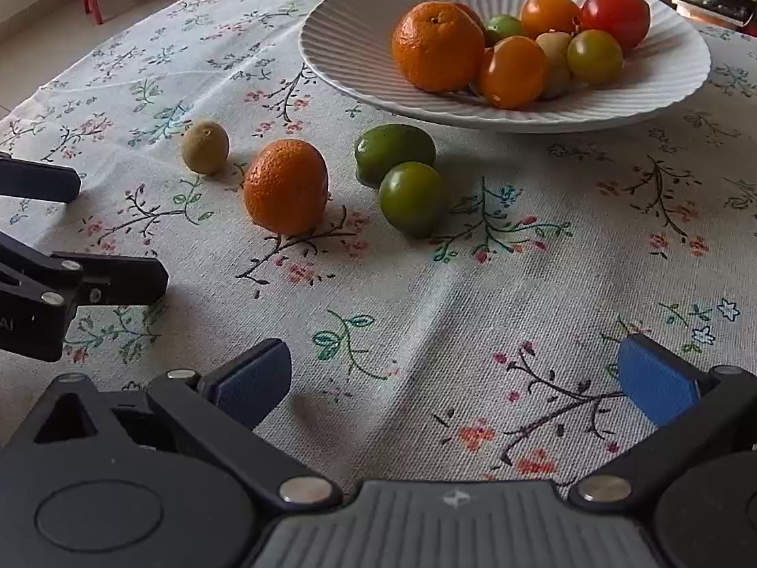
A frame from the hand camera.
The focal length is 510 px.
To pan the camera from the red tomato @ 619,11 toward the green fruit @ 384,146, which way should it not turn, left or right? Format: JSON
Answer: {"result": "right"}
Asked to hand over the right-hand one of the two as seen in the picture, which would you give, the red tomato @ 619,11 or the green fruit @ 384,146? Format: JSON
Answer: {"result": "the red tomato"}
